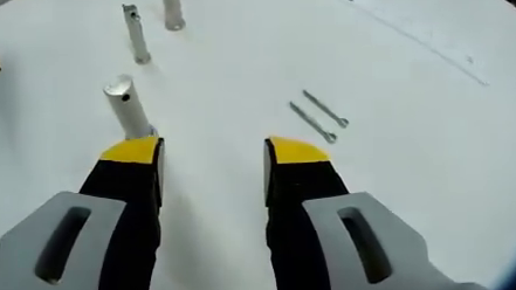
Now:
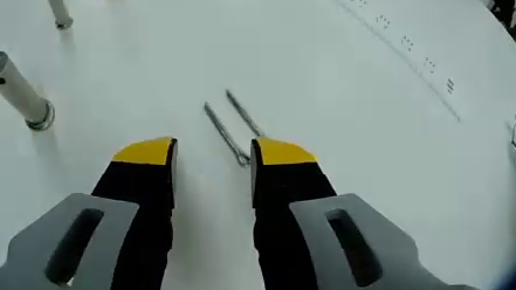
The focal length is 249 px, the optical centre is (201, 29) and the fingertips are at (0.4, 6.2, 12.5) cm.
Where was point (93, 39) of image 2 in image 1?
[178, 67]
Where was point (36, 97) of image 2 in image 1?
[144, 118]
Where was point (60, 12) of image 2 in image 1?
[141, 47]
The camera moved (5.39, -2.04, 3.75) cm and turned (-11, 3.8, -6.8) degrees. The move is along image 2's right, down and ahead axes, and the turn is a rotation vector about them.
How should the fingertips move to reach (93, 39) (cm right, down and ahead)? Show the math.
Same point in image 1: (178, 67)
Lens distortion: too large to triangulate
Depth by eye: about 20.3 cm
Right of the camera: about -9.5 cm
Down from the camera: about 0.9 cm
Offset = (right, down, depth) - fingertips = (-9.5, 0.9, 20.3) - (0.4, 6.2, 12.5) = (-9.9, -5.3, 7.8) cm
Between the fingers? no
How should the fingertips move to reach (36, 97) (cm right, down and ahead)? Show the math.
Same point in image 1: (144, 118)
Lens distortion: too large to triangulate
Depth by eye: about 13.9 cm
Right of the camera: about -11.4 cm
Down from the camera: about 4.7 cm
Offset = (right, down, depth) - fingertips = (-11.4, 4.7, 13.9) - (0.4, 6.2, 12.5) = (-11.8, -1.5, 1.4) cm
Between the fingers? no
